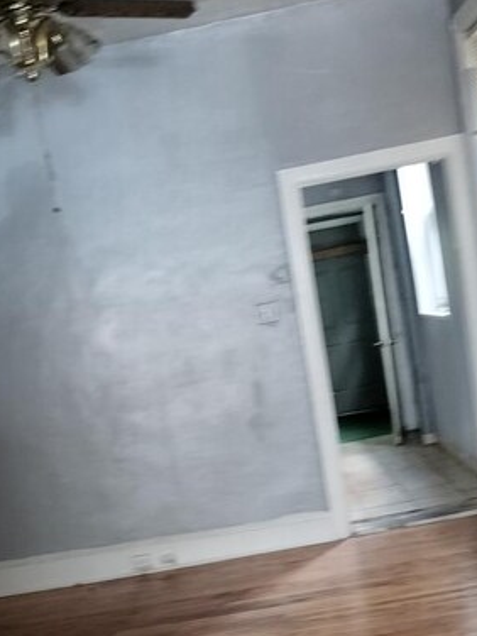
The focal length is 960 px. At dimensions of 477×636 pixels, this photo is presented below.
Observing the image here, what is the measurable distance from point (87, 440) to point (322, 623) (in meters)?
2.03

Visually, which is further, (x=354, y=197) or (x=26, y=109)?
(x=354, y=197)

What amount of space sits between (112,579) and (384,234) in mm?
4492

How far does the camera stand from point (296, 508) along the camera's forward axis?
572cm

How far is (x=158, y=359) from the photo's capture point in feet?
18.8

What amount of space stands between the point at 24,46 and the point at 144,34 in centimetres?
208

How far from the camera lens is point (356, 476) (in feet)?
24.7

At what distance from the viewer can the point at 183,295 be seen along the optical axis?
5.71m

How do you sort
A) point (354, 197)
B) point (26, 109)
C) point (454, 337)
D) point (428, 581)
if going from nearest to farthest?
point (428, 581) < point (26, 109) < point (454, 337) < point (354, 197)

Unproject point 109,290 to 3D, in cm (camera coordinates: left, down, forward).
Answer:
(77, -16, 572)

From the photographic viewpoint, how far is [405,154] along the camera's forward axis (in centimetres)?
564

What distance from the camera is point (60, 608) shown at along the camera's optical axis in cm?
535

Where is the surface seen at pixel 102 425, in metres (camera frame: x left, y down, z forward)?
(0.82, 0.65, 5.73)

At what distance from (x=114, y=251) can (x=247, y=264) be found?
31.1 inches

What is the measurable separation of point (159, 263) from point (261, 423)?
44.3 inches

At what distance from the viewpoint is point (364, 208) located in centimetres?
887

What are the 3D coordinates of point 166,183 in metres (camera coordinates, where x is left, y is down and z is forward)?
(0.42, -0.76, 5.69)

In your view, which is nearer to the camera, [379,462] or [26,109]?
[26,109]

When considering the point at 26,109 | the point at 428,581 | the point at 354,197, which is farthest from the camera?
the point at 354,197

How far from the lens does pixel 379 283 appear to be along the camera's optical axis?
883cm

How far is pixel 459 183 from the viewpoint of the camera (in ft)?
18.5

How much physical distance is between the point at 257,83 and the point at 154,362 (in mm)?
1704

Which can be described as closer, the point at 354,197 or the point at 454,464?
the point at 454,464
